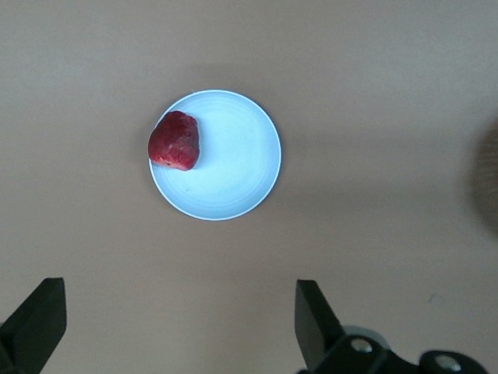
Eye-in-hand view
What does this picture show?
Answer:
A dark red, rounded object sits at the edge of a light blue plate on a plain greyish-beige surface, with black gripper fingers at the bottom and part of a brown object at the right edge.
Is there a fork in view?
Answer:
No, there is no fork in view.
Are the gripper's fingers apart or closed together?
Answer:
Apart
Relative move from jaws to the point seen at (x=174, y=141)? (in cm) Digits only. Use signs: + is right and down and forward.
Answer:
(-3.1, -4.8, 37.9)
